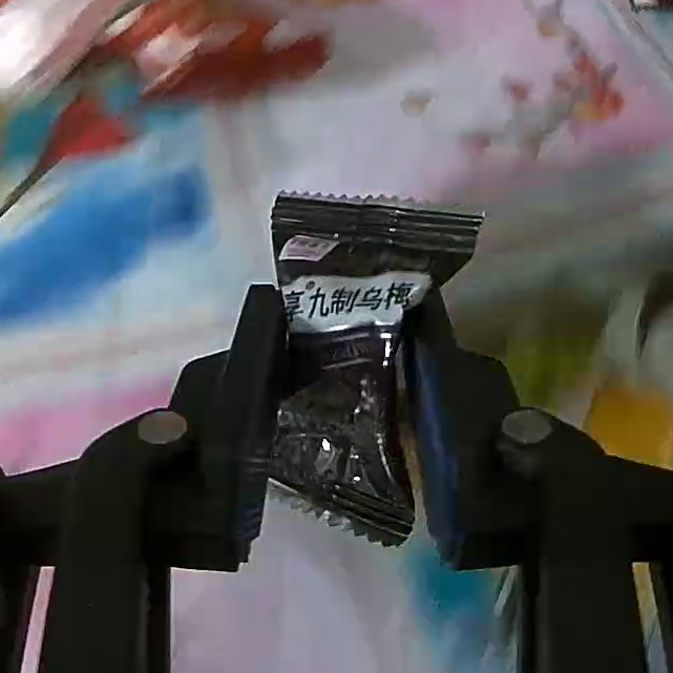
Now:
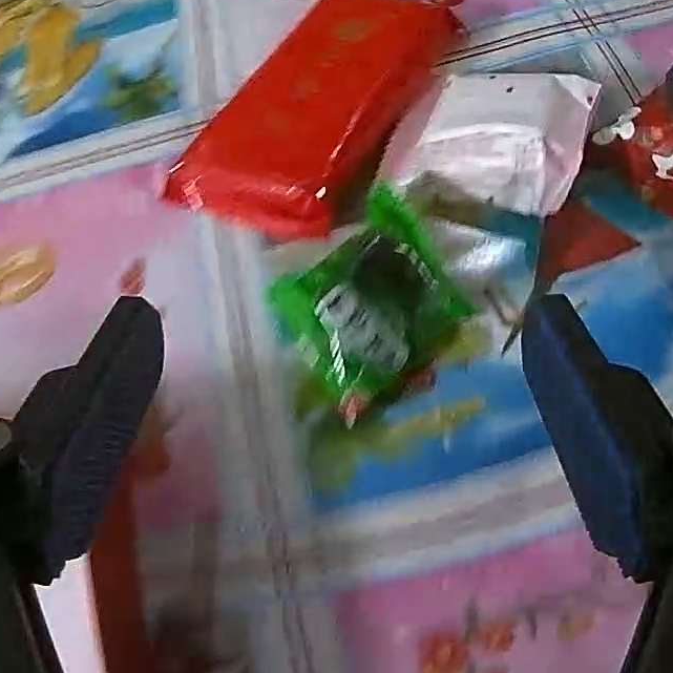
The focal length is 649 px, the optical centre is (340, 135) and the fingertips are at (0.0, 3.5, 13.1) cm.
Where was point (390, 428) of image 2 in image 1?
out of view
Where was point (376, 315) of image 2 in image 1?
out of view
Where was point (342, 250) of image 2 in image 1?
out of view
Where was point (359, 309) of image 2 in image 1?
out of view
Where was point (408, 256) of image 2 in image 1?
out of view
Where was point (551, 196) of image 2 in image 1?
[40, 83]
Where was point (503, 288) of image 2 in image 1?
[6, 170]
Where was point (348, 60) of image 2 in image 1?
out of view
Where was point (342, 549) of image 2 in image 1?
out of view
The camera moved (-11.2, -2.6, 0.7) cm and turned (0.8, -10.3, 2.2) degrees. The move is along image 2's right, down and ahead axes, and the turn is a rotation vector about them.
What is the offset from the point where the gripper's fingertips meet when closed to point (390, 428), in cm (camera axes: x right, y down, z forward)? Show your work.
Match in image 1: out of view, so can't triangulate
Depth: about 15.7 cm
Right of the camera: about 1.3 cm
Down from the camera: about 7.7 cm
From the fingertips = (right, down, depth) - fingertips = (1.3, 7.7, 15.7) - (0.0, 3.5, 13.1) = (1.3, 4.2, 2.6) cm
Between the fingers? no
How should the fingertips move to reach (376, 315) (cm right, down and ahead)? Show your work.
Match in image 1: out of view, so can't triangulate
Depth: about 16.1 cm
Right of the camera = (x - centre x) * depth / focal length = (376 - 340) * 16.1 / 649 = 0.9 cm
Down from the camera = (y - centre y) * depth / focal length = (315 - 135) * 16.1 / 649 = 4.5 cm
From the fingertips = (right, down, depth) - fingertips = (0.9, 4.5, 16.1) - (0.0, 3.5, 13.1) = (0.9, 1.0, 3.0) cm
Between the fingers? no
